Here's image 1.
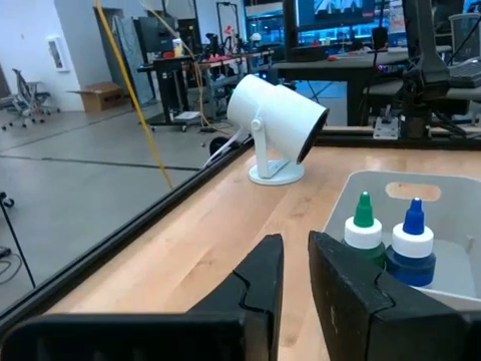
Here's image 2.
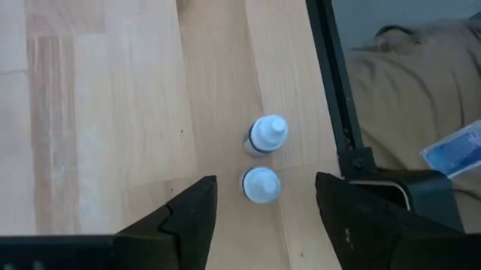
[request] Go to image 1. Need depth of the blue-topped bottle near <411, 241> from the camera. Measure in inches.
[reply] 8.6 in.
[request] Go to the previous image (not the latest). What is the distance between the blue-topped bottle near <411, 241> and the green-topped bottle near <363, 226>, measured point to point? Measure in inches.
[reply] 1.3 in.
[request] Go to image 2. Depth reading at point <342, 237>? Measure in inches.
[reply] 3.2 in.
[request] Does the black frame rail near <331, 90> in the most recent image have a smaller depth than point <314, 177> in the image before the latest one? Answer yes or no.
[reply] Yes.
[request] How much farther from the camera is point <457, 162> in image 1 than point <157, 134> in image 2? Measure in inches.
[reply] 16.3 in.
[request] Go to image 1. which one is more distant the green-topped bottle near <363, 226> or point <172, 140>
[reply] Point <172, 140>.
